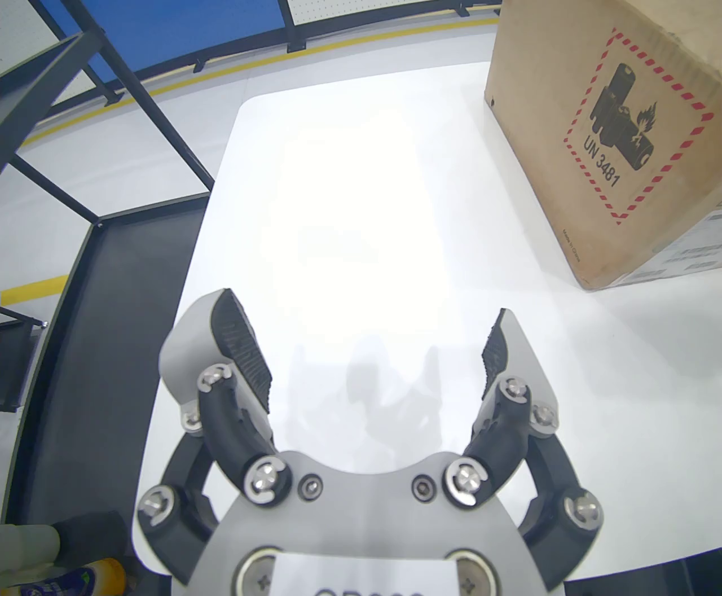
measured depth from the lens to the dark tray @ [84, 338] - 52.4 cm.
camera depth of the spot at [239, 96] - 155.8 cm.
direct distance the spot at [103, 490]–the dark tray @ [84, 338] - 31.1 cm.
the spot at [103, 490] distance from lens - 38.7 cm.
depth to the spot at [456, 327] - 23.0 cm.
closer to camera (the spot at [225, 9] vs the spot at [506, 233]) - The spot at [506, 233].
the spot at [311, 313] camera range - 25.2 cm.
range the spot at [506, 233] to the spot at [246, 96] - 192.2 cm.
